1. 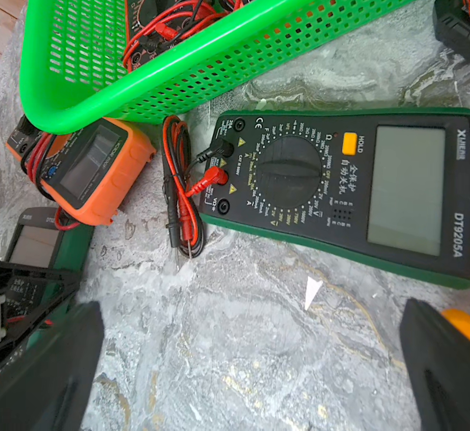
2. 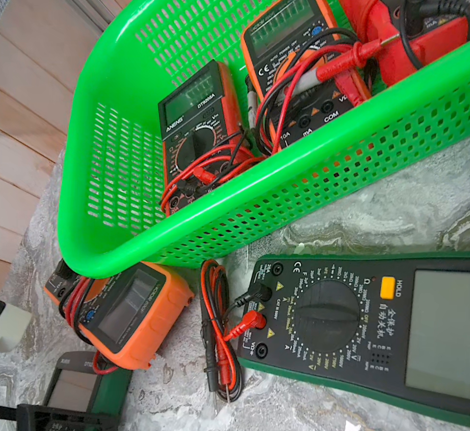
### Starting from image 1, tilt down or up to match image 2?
up

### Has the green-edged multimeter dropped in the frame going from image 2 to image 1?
no

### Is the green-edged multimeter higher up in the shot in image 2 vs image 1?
no

